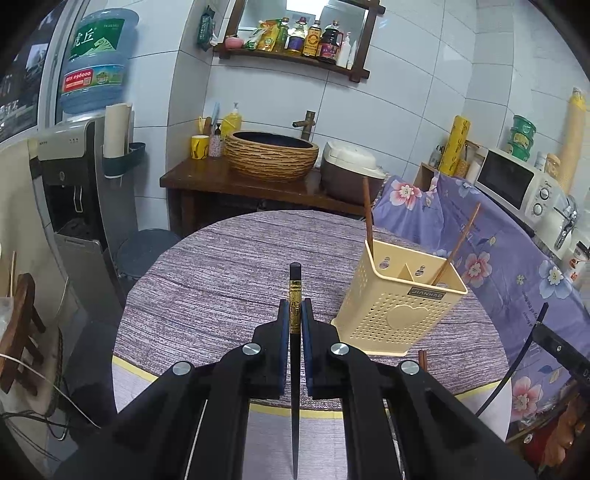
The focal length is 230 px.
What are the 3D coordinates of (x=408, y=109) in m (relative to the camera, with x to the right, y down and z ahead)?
(0.633, -0.780, 0.983)

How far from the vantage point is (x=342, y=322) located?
0.30 meters

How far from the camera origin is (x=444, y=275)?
0.27 metres

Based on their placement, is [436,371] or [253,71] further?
[253,71]

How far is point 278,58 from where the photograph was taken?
0.81 m

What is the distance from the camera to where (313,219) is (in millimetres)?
617

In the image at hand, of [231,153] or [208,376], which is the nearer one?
[208,376]

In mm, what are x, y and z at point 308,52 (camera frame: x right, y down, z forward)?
(61, -893, 751)

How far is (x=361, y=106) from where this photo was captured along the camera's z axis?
98.8cm

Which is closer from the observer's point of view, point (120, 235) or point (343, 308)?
point (343, 308)

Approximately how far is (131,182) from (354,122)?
1.10m

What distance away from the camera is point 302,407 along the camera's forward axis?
0.733 ft

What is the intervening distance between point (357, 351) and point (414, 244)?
64.8 cm

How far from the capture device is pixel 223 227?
1.637 feet

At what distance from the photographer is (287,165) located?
0.76 meters

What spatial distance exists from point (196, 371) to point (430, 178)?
1.42 m

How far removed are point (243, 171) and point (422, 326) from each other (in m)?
0.75

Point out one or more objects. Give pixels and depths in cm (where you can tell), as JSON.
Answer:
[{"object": "microwave", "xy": [516, 180]}, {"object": "water dispenser", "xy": [70, 184]}, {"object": "rice cooker", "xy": [348, 169], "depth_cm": 70.9}, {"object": "cream utensil holder", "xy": [401, 298], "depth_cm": 22.9}, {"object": "purple floral cover", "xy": [516, 259]}, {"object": "gold band", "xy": [295, 291]}]
